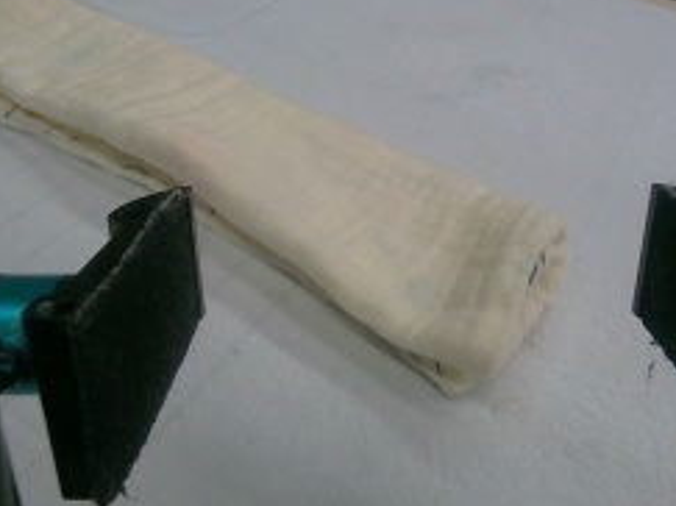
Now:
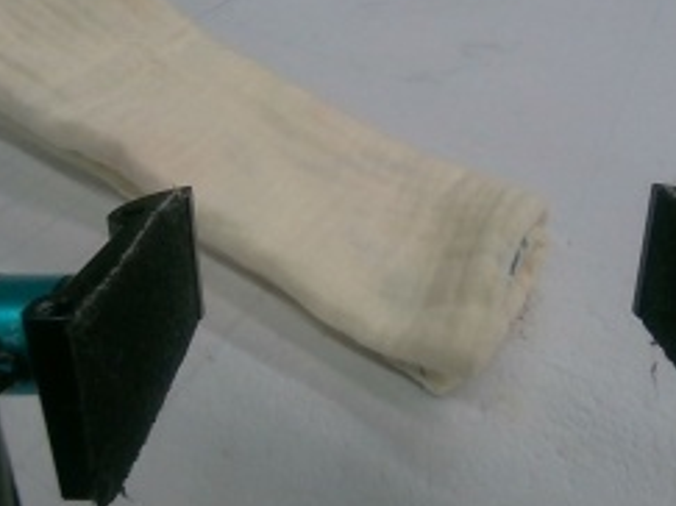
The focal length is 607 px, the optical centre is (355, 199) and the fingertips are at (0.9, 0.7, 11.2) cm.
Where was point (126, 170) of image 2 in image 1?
[156, 170]
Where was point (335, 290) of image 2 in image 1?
[362, 286]
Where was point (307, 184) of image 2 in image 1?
[332, 189]
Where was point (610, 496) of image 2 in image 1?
[613, 495]
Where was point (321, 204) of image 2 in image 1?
[351, 209]
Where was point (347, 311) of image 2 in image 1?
[373, 305]
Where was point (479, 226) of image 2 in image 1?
[501, 239]
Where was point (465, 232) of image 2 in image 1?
[487, 243]
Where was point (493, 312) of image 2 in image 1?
[511, 318]
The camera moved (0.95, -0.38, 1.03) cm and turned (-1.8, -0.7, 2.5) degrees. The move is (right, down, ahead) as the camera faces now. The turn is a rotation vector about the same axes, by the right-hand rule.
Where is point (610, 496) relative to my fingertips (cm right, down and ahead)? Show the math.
In image 1: (613, 495)
Lens distortion: small
With the camera's turn undone = (613, 495) rotated by (1.8, 0.7, -2.5) degrees = (630, 462)
Parallax in y = 462 - 496 = -34 px
Pixels from centre = 462 - 199 = 263 px
Depth = (focal length * move down - pixels from centre * move ahead) / parallax = (607 * (-0.38) - 263 * 1.03) / (-34) = (-230.66 - 270.89) / (-34) = -501.55 / (-34) = 14.8 cm
Right of the camera = (x - centre x) * depth / focal length = (610 - 355) * 14.8 / 607 = 6.2 cm
Down from the camera = (y - centre y) * depth / focal length = (496 - 199) * 14.8 / 607 = 7.2 cm
Offset = (right, down, depth) - fingertips = (6.2, 7.2, 14.8) - (0.9, 0.7, 11.2) = (5.3, 6.5, 3.6) cm
Would closing now pinch that exact spot? no
